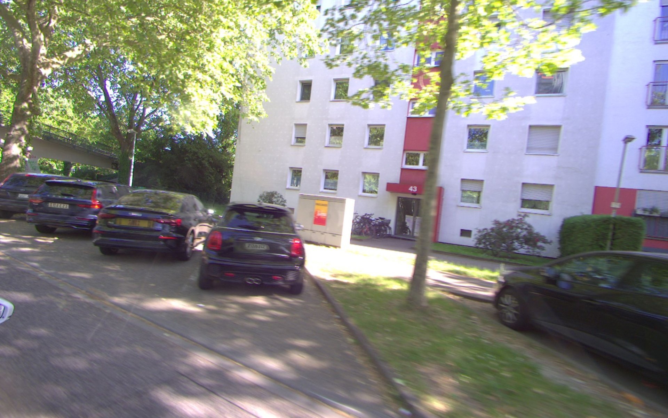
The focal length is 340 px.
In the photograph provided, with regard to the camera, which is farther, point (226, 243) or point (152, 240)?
point (152, 240)

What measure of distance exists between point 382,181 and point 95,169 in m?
36.1

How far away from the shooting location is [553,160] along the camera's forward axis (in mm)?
16391

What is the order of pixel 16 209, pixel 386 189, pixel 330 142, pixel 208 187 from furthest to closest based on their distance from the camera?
pixel 208 187 > pixel 330 142 > pixel 386 189 > pixel 16 209

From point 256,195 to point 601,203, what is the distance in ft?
63.3

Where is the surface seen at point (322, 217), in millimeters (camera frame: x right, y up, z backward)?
(-455, 36, -12063)

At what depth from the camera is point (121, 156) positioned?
30491 mm

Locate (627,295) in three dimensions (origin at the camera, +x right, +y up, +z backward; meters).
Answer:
(3.27, -0.83, -3.84)

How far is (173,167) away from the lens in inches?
1379

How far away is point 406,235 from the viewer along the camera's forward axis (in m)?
19.4

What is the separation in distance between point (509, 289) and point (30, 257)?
847 cm

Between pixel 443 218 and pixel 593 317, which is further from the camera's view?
pixel 443 218

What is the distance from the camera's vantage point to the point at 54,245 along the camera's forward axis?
760 centimetres

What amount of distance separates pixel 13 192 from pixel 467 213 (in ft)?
59.3

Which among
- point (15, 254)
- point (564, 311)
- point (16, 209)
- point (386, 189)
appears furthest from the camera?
point (386, 189)

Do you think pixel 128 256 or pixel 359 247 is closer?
pixel 128 256

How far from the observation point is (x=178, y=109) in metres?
10.4

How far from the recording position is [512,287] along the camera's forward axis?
5.64 m

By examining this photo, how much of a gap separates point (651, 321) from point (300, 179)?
66.1 feet

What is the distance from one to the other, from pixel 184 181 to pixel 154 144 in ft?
18.0

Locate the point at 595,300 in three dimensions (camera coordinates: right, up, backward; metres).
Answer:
(3.08, -0.93, -4.07)

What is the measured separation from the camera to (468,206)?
1806 cm

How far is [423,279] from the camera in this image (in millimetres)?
5056
